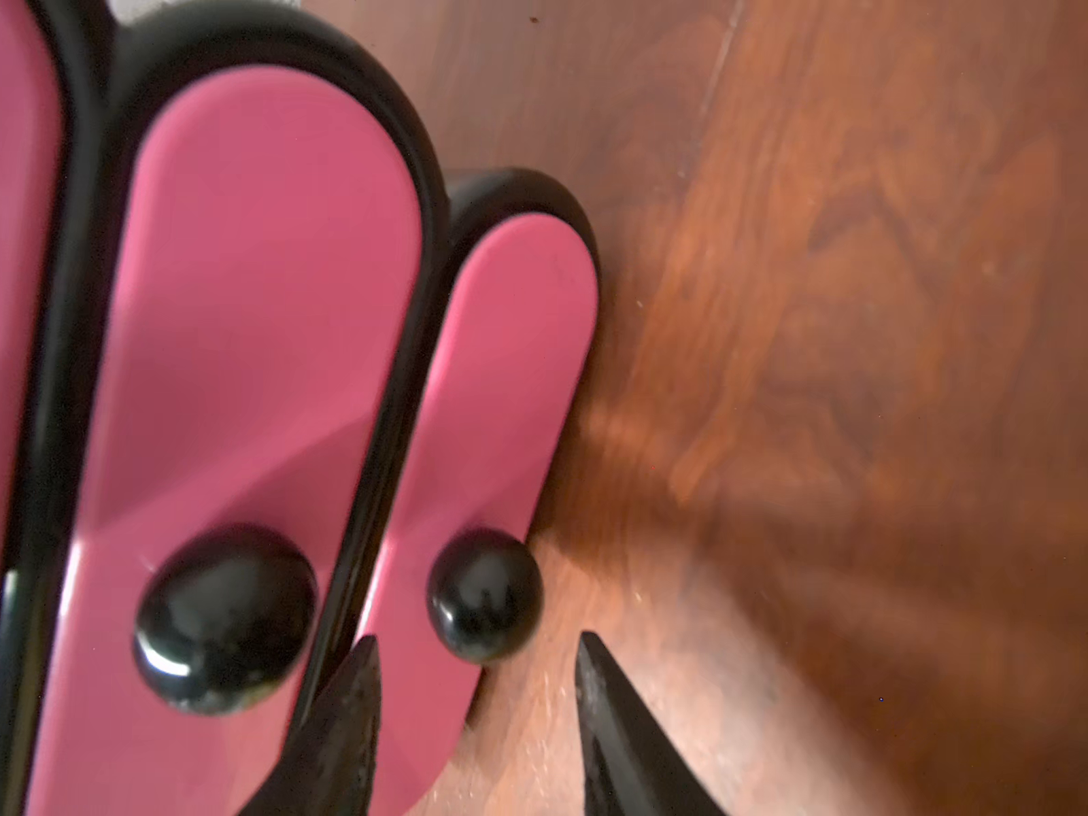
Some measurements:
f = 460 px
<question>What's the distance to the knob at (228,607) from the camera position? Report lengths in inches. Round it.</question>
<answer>About 3 in</answer>
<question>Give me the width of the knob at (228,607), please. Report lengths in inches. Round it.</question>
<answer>About 1 in</answer>
